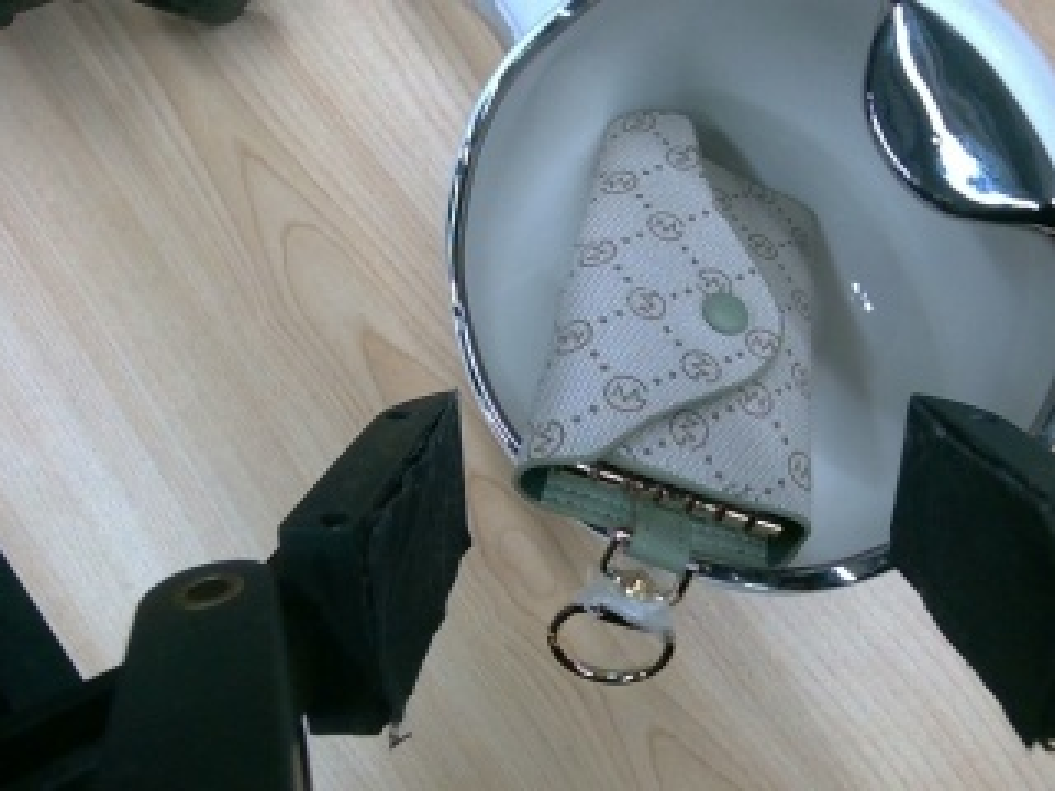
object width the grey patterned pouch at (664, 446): 58 millimeters.
